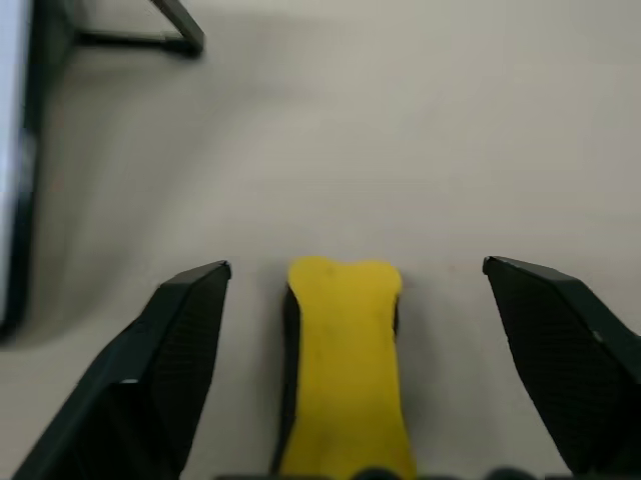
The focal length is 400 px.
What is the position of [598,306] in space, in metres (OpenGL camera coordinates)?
(0.051, -0.012, -0.070)

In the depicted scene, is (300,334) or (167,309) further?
(300,334)

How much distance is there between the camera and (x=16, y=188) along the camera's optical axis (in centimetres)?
9.9

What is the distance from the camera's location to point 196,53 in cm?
15.8

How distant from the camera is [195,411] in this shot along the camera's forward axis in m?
0.078

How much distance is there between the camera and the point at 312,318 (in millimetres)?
106

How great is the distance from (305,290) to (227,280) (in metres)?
0.023

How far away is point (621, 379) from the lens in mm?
60

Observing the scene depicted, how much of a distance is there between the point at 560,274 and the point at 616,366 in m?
0.024

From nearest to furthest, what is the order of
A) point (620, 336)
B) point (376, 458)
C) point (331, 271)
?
point (620, 336) < point (376, 458) < point (331, 271)

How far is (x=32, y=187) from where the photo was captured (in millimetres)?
100

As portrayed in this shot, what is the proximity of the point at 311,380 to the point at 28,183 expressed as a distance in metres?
0.088

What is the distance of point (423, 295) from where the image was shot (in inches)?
4.85

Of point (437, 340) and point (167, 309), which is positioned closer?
point (167, 309)

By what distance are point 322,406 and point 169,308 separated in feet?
0.147

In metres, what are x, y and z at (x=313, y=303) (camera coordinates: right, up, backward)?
(0.000, -0.018, -0.108)

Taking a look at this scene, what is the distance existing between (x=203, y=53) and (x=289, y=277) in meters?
0.106

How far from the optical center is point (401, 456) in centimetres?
8.8

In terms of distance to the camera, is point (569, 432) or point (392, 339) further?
point (392, 339)

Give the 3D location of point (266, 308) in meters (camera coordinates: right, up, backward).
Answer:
(-0.015, -0.021, -0.119)

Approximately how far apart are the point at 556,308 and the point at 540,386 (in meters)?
0.017

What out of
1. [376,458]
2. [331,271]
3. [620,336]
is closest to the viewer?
[620,336]

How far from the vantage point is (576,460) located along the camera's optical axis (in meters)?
0.069
